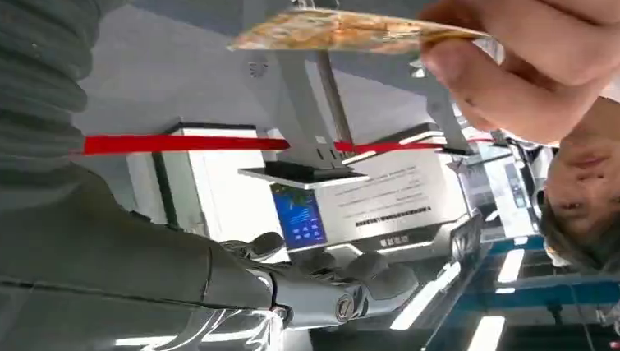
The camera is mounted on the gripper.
Q: Range to the point at (306, 88) (m)?
A: 1.45 m
Q: At what distance from the camera does the point at (269, 72) appear (m)?
A: 1.37 m
Q: How far off is the point at (264, 78) from whoever took this picture (m)?
A: 1.39 m
Q: Need depth of the point at (273, 169) from the camera. Give it in m.
A: 1.29 m
